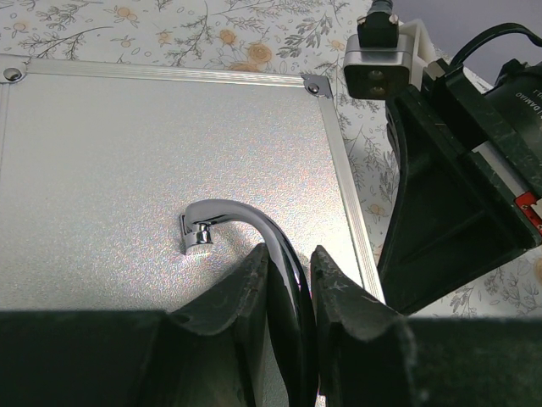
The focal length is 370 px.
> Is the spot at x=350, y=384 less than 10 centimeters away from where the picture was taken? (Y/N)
Y
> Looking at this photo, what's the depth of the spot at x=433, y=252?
18.0 centimeters
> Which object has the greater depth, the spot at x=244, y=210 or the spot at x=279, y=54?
the spot at x=279, y=54
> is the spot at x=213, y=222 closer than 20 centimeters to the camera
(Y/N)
Y
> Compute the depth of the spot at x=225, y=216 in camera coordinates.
15.1 centimeters
